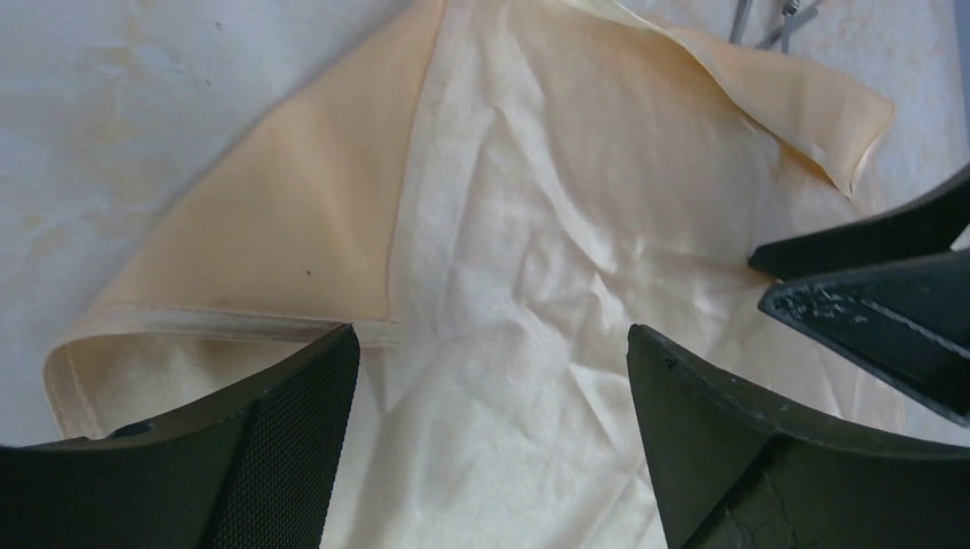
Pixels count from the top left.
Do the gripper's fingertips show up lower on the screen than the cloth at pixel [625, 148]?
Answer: yes
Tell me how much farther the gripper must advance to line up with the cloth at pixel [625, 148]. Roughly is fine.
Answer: 11 centimeters
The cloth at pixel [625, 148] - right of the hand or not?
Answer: yes
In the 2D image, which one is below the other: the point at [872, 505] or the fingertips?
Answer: the point at [872, 505]
